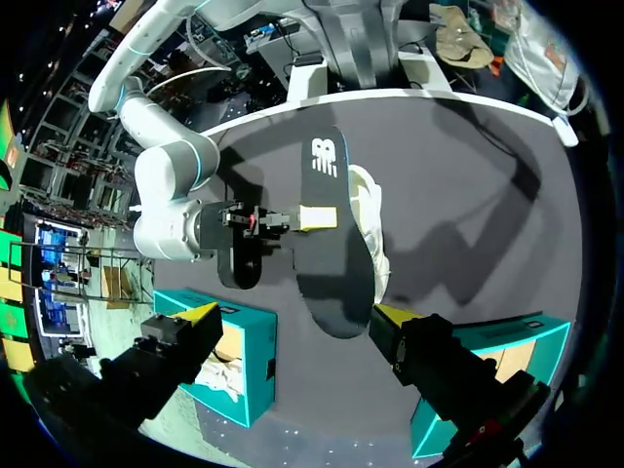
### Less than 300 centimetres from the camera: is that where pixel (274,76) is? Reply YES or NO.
YES

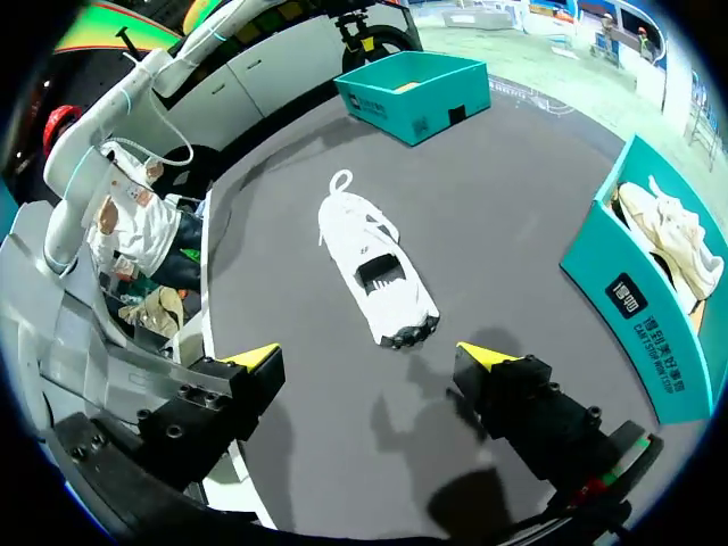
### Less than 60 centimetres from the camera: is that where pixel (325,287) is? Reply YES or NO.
YES

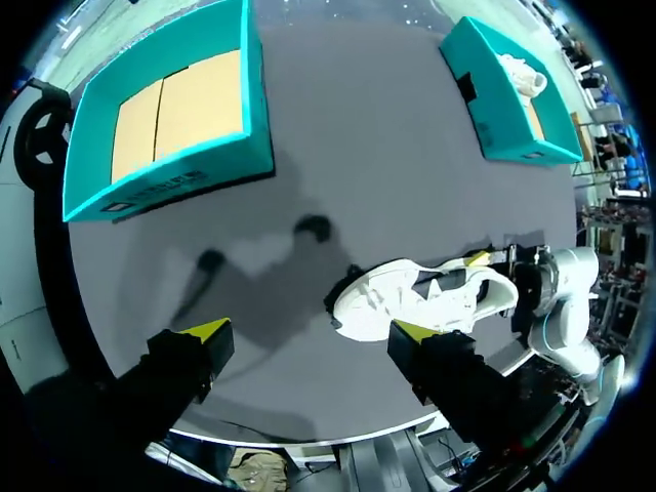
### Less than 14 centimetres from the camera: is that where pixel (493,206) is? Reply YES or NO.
NO

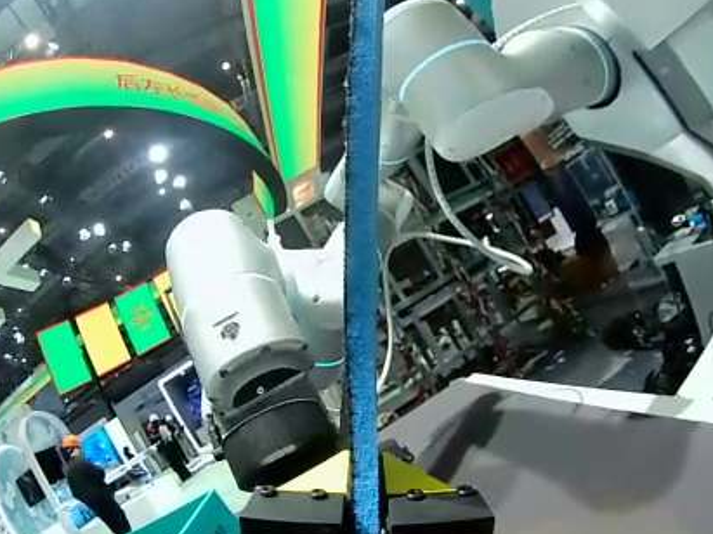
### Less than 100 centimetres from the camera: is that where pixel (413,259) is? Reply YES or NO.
NO

